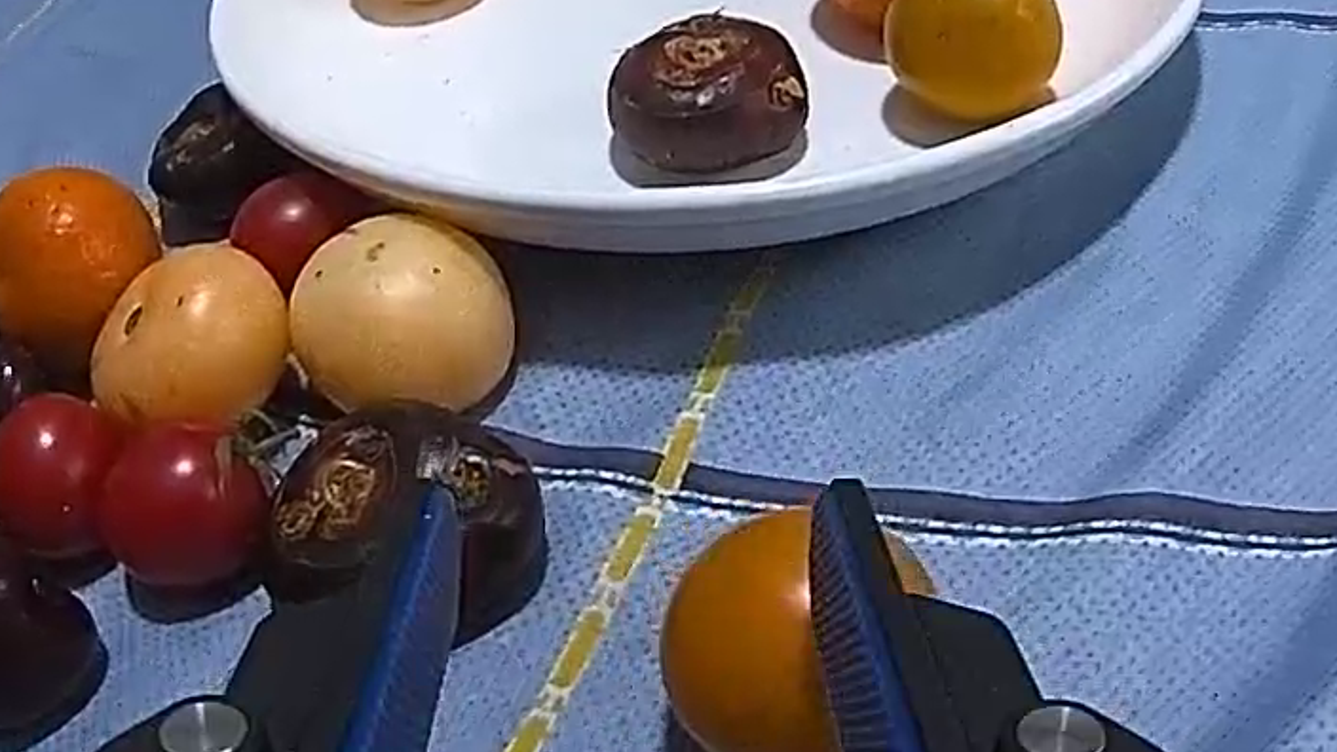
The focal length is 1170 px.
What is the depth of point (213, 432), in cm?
18.9
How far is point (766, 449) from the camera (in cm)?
19.9
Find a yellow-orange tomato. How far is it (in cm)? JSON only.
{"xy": [739, 650], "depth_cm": 12.8}
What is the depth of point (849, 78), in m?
0.267
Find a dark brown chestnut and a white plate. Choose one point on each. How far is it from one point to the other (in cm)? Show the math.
Dark brown chestnut: pixel (707, 94), depth ≈ 23.5 cm
White plate: pixel (475, 111), depth ≈ 27.9 cm
Gap in the image plane ≈ 5.3 cm
Depth gap = 27.9 - 23.5 = 4.4 cm
Total distance = √(gap in the image plane² + depth gap²) = √(5.3² + 4.4²) = 6.9 cm
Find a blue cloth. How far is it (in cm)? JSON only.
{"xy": [1193, 401], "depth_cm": 18.7}
